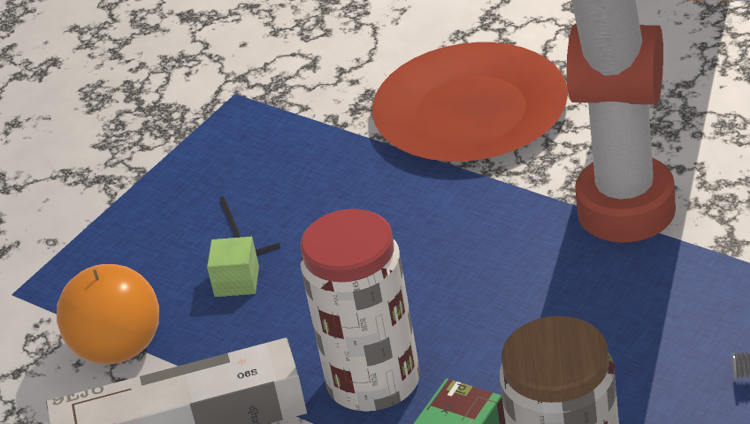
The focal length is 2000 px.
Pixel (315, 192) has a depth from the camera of 5.5 ft.
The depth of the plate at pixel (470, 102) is 5.7 ft.
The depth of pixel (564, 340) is 4.4 ft.
